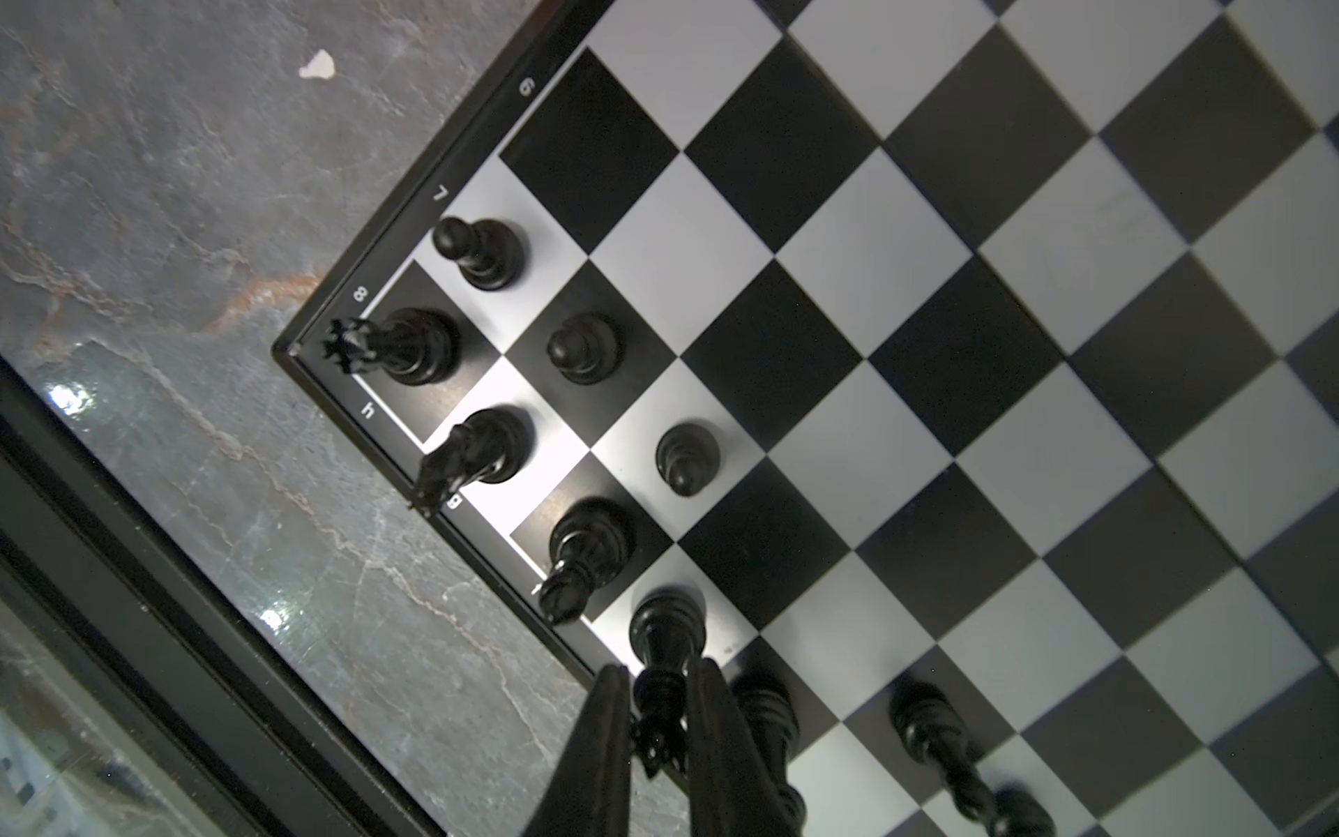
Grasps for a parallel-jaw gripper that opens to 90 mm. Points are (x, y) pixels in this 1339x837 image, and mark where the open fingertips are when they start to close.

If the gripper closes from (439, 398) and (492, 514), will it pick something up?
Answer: Yes

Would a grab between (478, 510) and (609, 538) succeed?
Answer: No

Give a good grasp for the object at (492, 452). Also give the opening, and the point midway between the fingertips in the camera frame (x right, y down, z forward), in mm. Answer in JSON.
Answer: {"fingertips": [[424, 430], [554, 467]], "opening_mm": 33, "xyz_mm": [-40, 8, 114]}

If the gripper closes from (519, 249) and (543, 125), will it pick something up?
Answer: No

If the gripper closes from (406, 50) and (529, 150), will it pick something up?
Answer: No

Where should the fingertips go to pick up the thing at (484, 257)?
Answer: [[426, 223], [550, 285]]

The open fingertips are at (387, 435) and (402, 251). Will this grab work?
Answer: Yes

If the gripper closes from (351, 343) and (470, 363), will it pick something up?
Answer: Yes

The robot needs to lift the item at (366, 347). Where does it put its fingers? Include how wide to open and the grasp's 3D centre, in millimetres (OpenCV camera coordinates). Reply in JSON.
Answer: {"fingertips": [[408, 415], [418, 279]], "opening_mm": 31, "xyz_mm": [-58, -15, 113]}

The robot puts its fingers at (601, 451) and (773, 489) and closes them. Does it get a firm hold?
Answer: Yes

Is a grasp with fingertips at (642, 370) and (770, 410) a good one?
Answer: No

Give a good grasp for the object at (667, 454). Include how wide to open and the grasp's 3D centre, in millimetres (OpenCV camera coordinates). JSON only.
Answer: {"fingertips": [[686, 524], [693, 384]], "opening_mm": 32, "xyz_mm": [9, 9, 113]}

